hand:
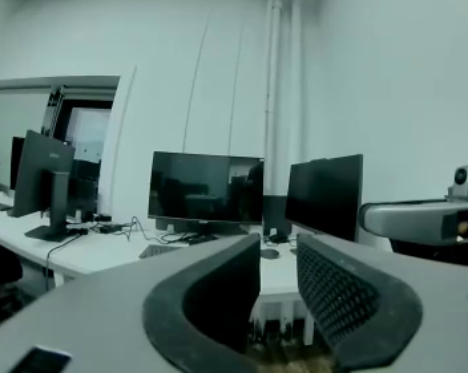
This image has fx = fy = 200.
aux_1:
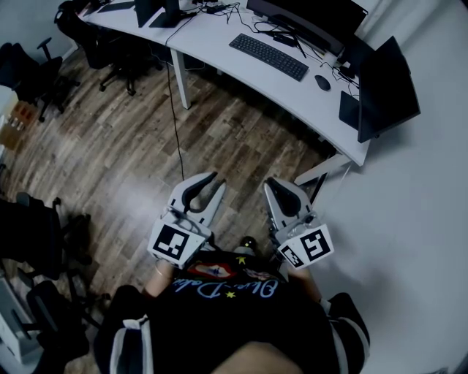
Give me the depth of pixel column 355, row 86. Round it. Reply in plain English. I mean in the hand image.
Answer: Close to 3 feet.
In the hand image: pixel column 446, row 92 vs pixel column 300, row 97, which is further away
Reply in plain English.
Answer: Pixel column 300, row 97 lies farther out.
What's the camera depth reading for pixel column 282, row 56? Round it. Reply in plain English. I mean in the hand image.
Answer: Roughly 4 feet.
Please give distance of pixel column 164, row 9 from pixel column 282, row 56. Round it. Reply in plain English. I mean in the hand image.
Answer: Looks like 4 feet.
